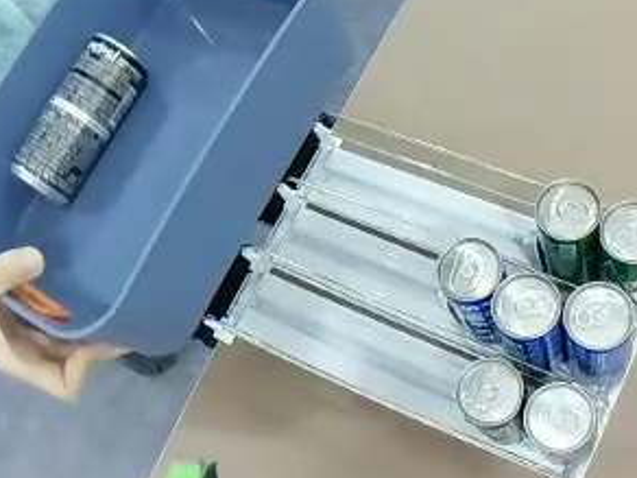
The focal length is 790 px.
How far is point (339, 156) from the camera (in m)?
0.810
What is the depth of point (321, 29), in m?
0.554
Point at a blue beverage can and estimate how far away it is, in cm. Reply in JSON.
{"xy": [529, 297], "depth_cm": 57.2}
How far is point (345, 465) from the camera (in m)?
0.689
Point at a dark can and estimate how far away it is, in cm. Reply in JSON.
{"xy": [83, 116], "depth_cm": 55.2}
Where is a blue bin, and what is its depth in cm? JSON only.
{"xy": [238, 36], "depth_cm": 62.1}
